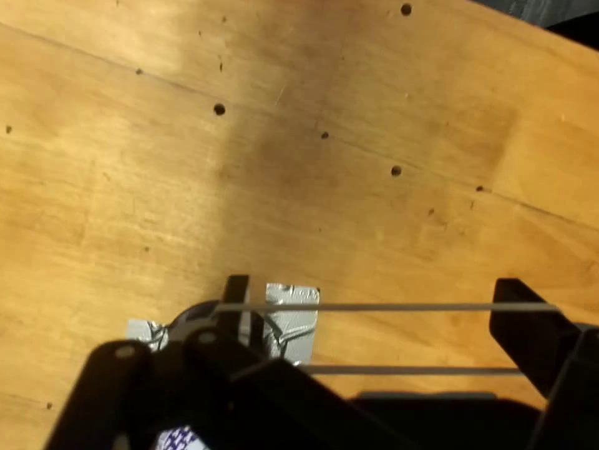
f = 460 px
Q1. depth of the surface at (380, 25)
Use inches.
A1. Estimated at 14.5 in.

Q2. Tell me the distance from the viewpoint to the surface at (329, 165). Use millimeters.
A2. Around 390 mm.

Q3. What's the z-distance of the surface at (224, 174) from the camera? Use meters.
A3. Around 0.382 m.

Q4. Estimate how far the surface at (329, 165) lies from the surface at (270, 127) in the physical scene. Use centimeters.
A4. Estimated: 5.9 cm.

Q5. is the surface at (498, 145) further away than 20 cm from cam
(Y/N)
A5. Y

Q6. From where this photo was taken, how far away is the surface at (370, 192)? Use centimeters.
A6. Its depth is about 39.8 cm.

